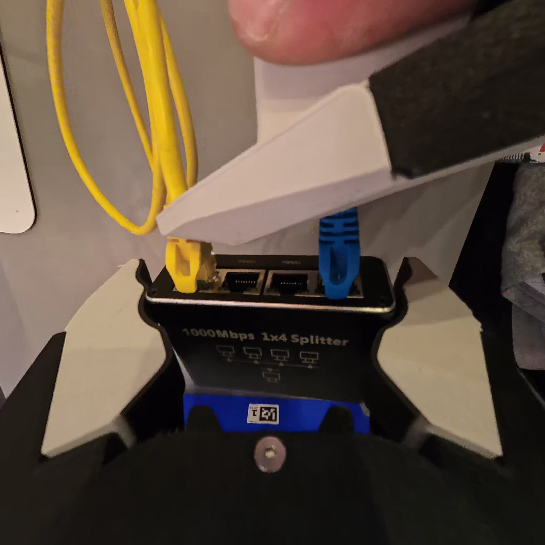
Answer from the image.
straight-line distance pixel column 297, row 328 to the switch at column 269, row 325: 1.0 cm.
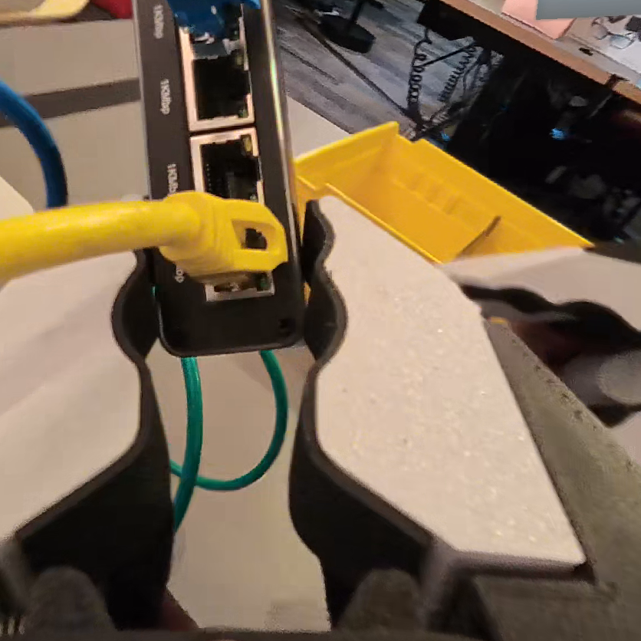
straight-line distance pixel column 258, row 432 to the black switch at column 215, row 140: 32.2 cm.
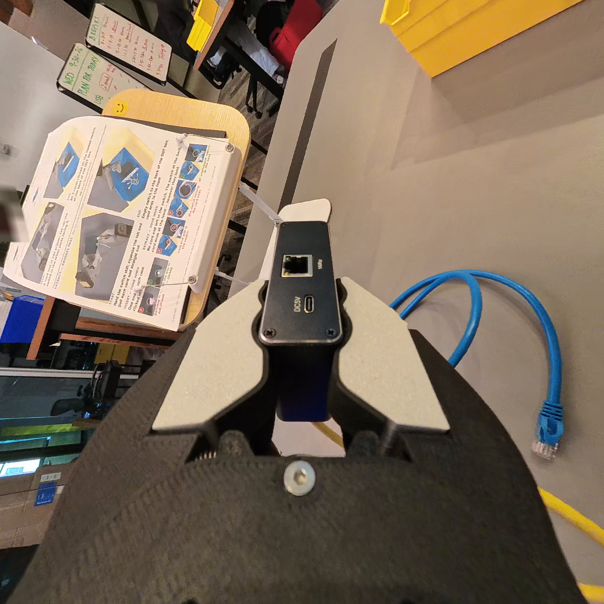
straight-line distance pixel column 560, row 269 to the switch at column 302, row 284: 23.5 cm.
